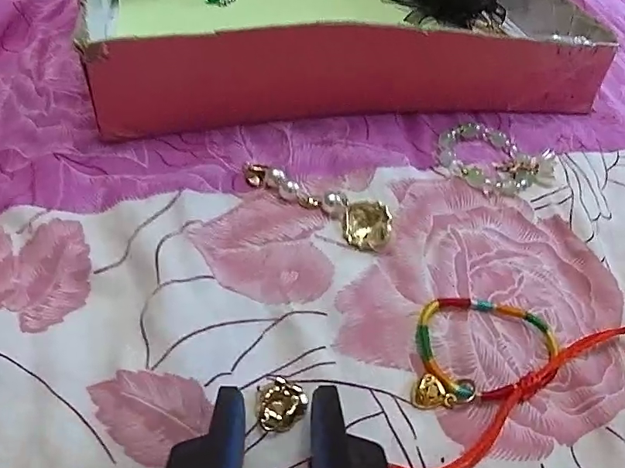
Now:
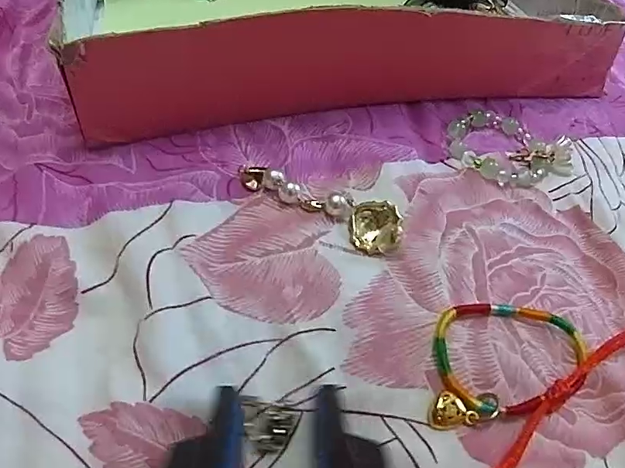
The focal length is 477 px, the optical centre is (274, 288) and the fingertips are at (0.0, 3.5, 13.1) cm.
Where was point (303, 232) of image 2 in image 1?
[300, 225]
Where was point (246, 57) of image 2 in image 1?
[256, 66]
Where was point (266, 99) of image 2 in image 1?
[271, 104]
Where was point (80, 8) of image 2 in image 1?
[98, 7]
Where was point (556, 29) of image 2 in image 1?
[546, 48]
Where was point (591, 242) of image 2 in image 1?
[568, 249]
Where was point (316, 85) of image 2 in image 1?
[318, 93]
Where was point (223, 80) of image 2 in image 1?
[233, 85]
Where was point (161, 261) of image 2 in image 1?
[169, 244]
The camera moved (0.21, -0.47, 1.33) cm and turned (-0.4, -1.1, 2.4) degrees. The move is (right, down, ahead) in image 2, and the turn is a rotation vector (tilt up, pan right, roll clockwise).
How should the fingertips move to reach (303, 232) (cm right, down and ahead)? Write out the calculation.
In image 1: (300, 225)
Lens distortion: too large to triangulate
Depth by eye ≈ 14.8 cm
Right of the camera = (x − centre x) × depth ÷ focal length = (303 − 274) × 14.8 ÷ 477 = 0.9 cm
Down from the camera = (y − centre y) × depth ÷ focal length = (232 − 288) × 14.8 ÷ 477 = -1.7 cm
From the fingertips = (right, down, depth) − fingertips = (0.9, -1.7, 14.8) − (0.0, 3.5, 13.1) = (0.9, -5.2, 1.7) cm
Is that point where the fingertips would close? no
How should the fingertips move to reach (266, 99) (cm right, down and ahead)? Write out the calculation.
In image 1: (271, 104)
Lens distortion: small
With the camera's turn undone = (271, 104) rotated by (0.4, 1.1, -2.4) degrees = (272, 100)
Disparity in x = 272 − 266 = 6 px, too small to triangulate
Depth by eye ≈ 16.7 cm
Right of the camera ≈ -0.3 cm
Down from the camera ≈ -7.0 cm
From the fingertips = (right, down, depth) − fingertips = (-0.3, -7.0, 16.7) − (0.0, 3.5, 13.1) = (-0.3, -10.5, 3.6) cm
Is that point where the fingertips would close? no
